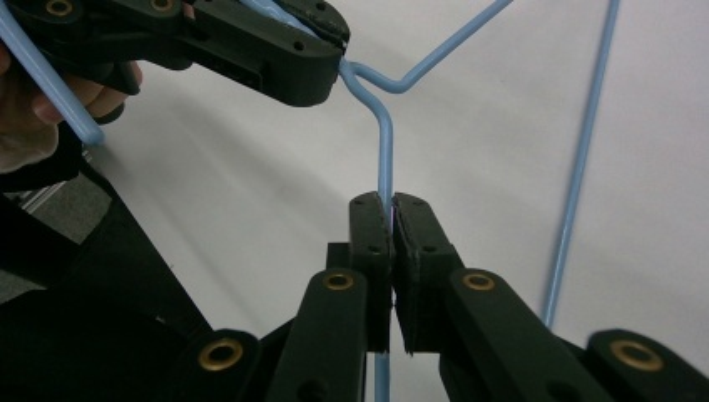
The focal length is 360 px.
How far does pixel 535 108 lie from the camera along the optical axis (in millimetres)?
183

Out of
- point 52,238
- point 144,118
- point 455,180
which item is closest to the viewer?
point 455,180

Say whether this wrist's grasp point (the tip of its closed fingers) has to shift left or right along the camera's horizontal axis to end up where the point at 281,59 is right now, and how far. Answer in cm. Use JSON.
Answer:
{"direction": "left", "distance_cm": 2.8}

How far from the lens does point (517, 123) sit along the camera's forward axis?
0.182 m

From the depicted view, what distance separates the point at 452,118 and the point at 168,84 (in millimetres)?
197

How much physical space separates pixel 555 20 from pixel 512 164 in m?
0.095

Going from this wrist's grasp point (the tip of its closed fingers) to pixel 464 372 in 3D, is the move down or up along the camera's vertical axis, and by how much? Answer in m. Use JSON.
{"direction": "down", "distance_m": 0.024}

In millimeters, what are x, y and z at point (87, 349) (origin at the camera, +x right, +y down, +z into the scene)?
(-173, 97, 235)

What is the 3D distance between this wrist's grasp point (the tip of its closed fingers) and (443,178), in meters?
0.077

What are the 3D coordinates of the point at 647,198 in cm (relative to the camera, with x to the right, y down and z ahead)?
(12.5, -0.1, 15.3)

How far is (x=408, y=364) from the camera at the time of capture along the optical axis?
0.149m

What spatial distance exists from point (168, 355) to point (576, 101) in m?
0.305

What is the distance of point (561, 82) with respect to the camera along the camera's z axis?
185mm

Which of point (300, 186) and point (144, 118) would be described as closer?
point (300, 186)

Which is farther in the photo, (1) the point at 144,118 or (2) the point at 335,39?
(1) the point at 144,118

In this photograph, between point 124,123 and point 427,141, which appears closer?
point 427,141

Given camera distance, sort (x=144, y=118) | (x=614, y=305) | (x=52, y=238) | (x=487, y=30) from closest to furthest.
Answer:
(x=614, y=305) < (x=487, y=30) < (x=144, y=118) < (x=52, y=238)

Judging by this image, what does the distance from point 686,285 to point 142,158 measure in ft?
0.930

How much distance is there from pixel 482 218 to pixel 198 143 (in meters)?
0.172

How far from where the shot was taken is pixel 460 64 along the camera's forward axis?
0.670 ft

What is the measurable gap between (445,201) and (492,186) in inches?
0.90

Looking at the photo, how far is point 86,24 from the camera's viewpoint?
88 mm

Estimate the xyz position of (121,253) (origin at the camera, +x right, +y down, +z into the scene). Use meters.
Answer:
(-0.203, 0.046, 0.315)

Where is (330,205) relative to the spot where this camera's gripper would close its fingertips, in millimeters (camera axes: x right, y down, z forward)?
(-21, -4, 75)

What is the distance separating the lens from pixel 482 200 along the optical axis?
17.0 cm

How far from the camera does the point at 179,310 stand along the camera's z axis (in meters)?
0.290

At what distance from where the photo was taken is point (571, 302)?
14.4cm
